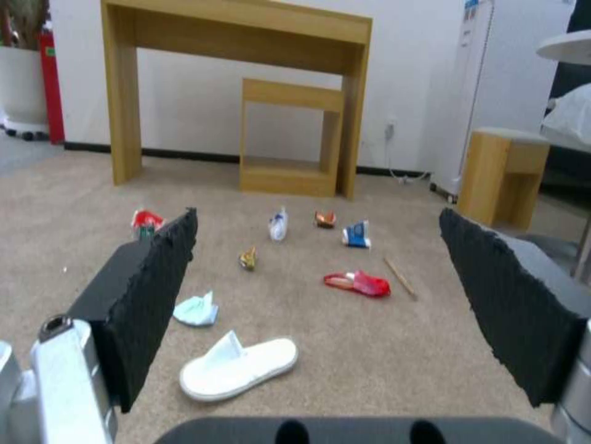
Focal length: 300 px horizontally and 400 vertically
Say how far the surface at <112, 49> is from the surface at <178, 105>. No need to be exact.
0.7 meters

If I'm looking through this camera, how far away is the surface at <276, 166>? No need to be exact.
1.9 meters

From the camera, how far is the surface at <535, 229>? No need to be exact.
1.8 meters

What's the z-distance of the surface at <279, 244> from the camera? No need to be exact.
1.2 meters

